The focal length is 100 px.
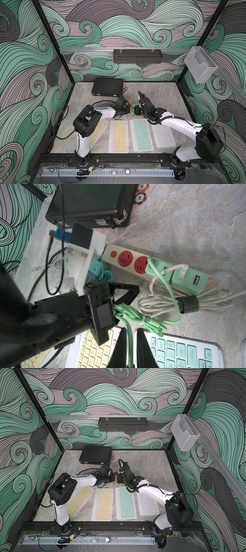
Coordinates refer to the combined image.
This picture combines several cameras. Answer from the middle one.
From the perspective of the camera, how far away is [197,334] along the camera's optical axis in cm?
17.7

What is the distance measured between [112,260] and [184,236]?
17.7 cm

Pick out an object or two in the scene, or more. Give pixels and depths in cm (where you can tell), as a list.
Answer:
- beige power strip (107, 253): 27.0 cm
- thin green cable (168, 289)
- bundled white cable (163, 305)
- teal charger (96, 268): 27.2 cm
- mint-green keyboard (180, 353): 17.8 cm
- green charger (169, 276): 14.9 cm

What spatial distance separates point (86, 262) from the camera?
14.2 cm

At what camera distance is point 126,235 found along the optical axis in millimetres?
295

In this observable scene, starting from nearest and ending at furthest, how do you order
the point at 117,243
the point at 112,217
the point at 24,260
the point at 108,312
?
the point at 108,312 → the point at 112,217 → the point at 117,243 → the point at 24,260

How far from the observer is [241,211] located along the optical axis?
0.634 ft

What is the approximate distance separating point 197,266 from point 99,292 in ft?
0.659

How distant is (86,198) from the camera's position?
305 millimetres

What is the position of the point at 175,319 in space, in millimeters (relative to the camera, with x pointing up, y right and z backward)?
(-80, 102, -197)

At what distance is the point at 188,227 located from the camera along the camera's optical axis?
0.230m

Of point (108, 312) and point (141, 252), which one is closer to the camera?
point (108, 312)

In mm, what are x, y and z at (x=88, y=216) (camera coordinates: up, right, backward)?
(154, -93, -292)

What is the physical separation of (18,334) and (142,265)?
0.197 metres

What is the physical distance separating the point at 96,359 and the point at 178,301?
8.60 inches

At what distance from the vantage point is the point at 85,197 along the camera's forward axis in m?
0.308

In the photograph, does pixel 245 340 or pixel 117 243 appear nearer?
pixel 245 340

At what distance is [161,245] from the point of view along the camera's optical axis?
247 mm
